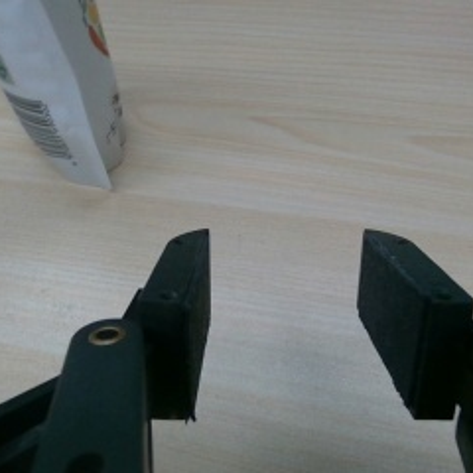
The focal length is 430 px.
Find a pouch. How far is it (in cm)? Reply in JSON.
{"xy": [56, 81], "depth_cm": 16.3}
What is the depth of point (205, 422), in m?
0.135
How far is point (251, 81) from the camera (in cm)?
26.7
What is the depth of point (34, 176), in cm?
21.4
